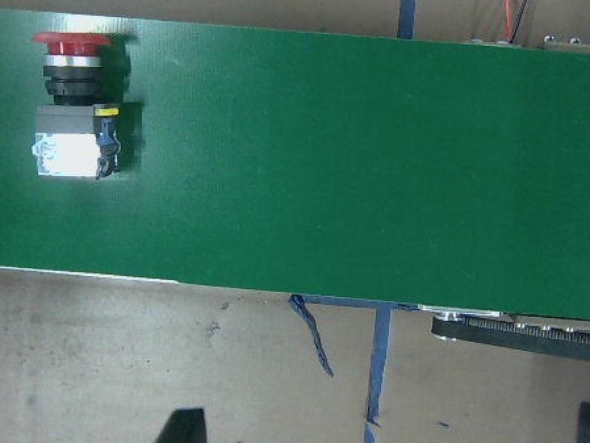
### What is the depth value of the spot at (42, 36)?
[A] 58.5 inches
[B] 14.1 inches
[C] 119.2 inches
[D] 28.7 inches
B

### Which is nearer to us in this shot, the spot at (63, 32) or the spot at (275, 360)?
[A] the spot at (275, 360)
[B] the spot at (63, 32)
B

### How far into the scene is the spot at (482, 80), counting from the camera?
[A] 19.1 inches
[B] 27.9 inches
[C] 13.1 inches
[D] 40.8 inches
C

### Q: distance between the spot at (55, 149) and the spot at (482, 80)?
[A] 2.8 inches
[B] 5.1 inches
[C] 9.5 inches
C

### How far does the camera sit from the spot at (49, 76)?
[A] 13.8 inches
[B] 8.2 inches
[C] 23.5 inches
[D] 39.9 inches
A

